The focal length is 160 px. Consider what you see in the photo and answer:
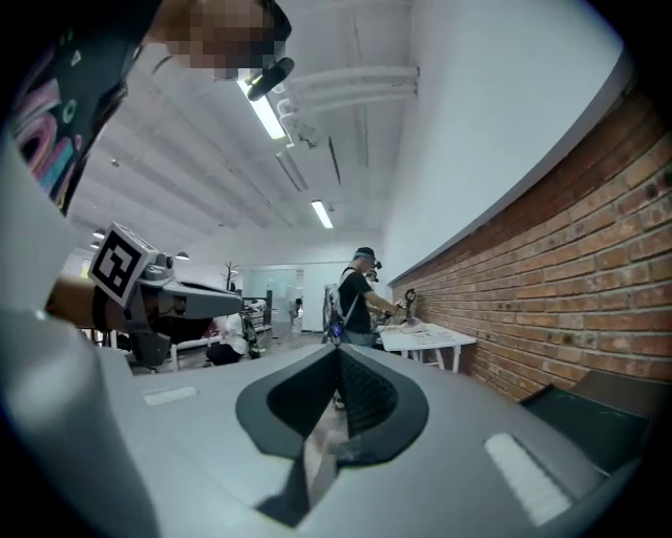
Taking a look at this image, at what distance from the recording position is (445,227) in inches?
38.63

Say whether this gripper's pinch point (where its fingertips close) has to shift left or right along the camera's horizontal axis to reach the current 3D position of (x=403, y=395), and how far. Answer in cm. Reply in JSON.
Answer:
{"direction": "right", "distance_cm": 3.3}

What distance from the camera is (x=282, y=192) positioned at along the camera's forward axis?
3268 mm

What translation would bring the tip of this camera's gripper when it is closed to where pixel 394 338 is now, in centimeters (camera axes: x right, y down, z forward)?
(40.0, 46.3, 92.1)

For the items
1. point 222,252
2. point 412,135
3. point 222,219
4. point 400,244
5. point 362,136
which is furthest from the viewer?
point 222,252

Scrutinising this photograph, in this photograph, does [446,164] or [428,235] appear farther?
[428,235]

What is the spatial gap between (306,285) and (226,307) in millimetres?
4323

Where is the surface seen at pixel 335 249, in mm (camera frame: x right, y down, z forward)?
(-91, -466, 4450)

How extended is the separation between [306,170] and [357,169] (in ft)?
3.016

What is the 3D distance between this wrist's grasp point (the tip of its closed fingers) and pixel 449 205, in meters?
1.172

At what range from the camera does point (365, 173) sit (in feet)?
8.168

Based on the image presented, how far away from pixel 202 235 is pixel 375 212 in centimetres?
571.3

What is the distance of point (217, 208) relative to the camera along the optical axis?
351.7cm

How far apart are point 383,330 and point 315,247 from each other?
11.709 feet

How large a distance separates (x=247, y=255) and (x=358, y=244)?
3421 millimetres

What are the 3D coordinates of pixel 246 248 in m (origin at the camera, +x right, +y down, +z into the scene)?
(-2.925, -0.553, 4.573)

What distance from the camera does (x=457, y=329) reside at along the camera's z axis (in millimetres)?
1000

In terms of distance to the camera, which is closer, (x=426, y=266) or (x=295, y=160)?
(x=426, y=266)

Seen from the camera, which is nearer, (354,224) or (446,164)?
(446,164)

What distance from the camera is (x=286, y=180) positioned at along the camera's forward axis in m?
2.872

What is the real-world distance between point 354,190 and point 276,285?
133.86 inches

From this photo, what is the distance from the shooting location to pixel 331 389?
0.094m

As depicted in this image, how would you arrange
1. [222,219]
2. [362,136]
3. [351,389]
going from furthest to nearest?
[222,219] > [362,136] > [351,389]

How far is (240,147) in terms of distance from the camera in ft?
6.607

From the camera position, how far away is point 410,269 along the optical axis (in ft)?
6.549

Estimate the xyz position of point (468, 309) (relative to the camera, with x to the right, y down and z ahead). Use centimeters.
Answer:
(88.8, 29.7, 88.1)

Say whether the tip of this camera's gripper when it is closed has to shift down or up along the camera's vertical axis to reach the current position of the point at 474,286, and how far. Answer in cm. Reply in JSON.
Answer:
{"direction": "down", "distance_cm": 7.9}
